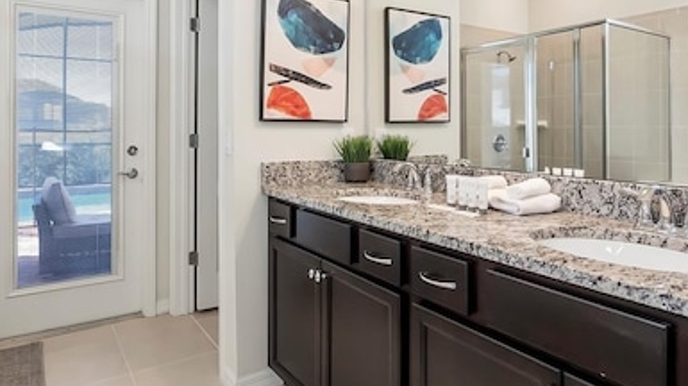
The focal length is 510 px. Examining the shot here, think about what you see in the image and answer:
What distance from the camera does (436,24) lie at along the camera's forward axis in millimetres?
2220

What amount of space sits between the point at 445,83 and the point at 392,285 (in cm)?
110

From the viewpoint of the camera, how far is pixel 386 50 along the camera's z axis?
7.99 ft

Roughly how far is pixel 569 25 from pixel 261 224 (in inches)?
55.5

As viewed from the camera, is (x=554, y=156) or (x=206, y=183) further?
(x=206, y=183)

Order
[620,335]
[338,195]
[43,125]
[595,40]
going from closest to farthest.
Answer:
[620,335] < [595,40] < [338,195] < [43,125]

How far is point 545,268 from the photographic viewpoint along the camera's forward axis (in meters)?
1.00

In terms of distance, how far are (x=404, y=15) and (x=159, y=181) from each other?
1757mm

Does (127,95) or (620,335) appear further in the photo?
(127,95)

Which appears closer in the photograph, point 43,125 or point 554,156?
point 554,156

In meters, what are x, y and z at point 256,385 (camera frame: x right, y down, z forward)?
(-0.39, 0.85, 2.25)

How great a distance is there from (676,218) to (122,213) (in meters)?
2.79

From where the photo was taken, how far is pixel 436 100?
229 cm

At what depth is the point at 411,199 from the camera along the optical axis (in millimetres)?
2077

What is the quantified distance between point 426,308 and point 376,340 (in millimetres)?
262

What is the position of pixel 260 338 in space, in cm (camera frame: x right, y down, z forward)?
(-38, 65, 226)

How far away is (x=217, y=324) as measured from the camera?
3043mm

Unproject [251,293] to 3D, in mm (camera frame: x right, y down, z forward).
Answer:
(-410, 443, 2233)

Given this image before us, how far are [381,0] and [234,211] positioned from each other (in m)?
1.22

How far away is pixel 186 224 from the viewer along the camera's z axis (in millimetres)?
3066

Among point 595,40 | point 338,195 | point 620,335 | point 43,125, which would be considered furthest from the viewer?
point 43,125

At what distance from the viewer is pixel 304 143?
2.31 m

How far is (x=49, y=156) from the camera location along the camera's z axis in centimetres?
282
